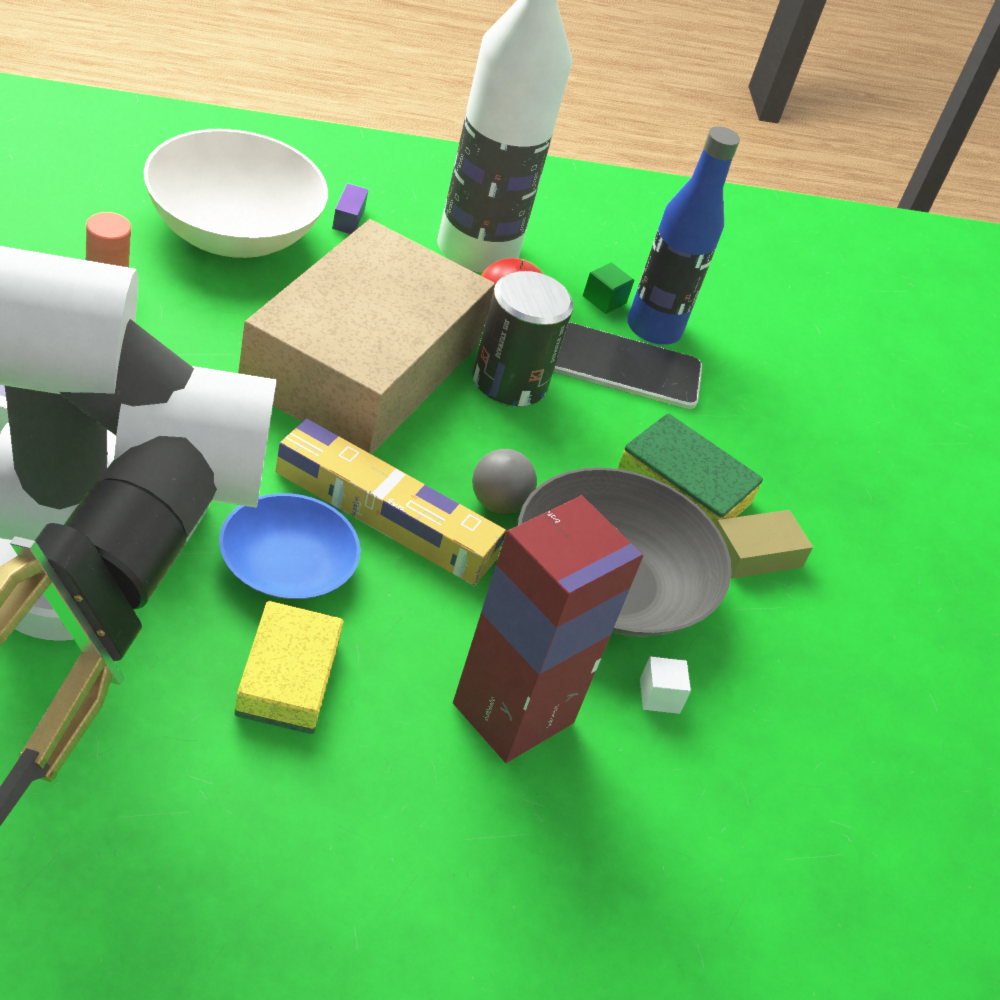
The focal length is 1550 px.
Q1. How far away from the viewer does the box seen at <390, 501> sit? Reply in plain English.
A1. Maybe 129 centimetres.

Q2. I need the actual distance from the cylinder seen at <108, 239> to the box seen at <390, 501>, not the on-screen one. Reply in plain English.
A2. About 38 centimetres, straight-line.

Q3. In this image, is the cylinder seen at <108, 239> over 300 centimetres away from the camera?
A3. no

